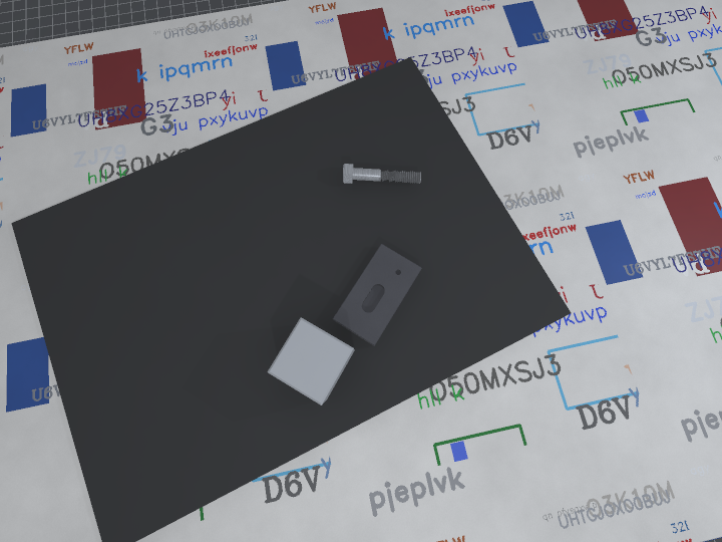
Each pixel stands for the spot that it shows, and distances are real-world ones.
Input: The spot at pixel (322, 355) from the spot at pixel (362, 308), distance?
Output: 0.06 meters
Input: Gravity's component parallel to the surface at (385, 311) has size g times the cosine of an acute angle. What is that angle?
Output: 90°
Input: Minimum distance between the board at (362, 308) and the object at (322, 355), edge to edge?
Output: 0.01 meters
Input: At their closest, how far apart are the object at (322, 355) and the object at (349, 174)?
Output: 0.12 meters
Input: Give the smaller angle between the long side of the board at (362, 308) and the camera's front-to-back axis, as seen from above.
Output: 32°
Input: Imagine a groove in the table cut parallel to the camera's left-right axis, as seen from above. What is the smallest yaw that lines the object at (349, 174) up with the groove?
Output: 4°
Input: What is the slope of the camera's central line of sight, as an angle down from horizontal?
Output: 76°
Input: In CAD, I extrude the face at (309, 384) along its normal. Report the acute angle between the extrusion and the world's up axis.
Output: 0°
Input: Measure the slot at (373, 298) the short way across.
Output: 0.01 meters
